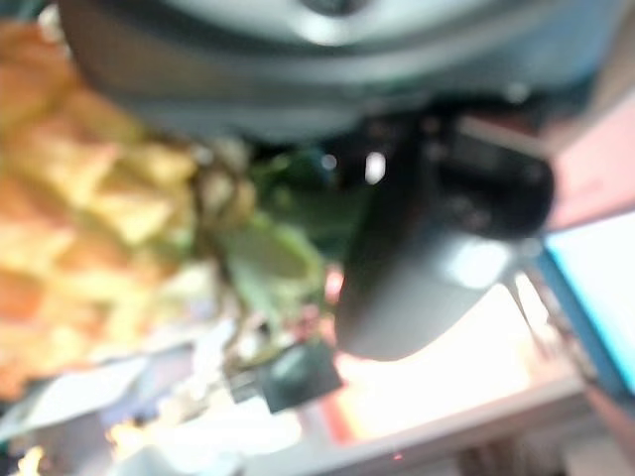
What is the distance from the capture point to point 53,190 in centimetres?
6.7

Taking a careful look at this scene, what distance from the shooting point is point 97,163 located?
0.235 ft

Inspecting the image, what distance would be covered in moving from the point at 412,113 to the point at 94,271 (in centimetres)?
8.4

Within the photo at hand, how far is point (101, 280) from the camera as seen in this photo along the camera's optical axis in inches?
3.02

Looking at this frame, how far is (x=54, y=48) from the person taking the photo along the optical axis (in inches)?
3.15

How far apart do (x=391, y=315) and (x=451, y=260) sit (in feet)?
0.099

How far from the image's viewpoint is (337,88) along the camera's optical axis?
6.1 centimetres

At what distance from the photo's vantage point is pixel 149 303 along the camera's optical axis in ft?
0.291

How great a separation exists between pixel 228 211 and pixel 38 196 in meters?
0.049

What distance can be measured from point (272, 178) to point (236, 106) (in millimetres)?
50

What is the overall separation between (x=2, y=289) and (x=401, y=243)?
0.287 ft

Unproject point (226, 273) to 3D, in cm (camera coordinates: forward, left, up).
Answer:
(10.7, 3.7, -0.8)

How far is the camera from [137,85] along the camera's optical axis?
0.061m

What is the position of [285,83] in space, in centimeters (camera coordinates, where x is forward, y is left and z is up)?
(6.0, 0.9, 3.3)

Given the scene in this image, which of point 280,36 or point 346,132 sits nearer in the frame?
point 280,36

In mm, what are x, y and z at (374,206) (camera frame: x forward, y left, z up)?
(73, -11, 11)

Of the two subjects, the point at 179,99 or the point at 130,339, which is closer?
the point at 179,99

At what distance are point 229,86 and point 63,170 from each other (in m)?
0.044

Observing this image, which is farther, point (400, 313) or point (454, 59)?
point (400, 313)

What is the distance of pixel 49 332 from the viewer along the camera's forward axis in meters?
0.074

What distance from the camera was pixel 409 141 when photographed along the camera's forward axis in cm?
6.3
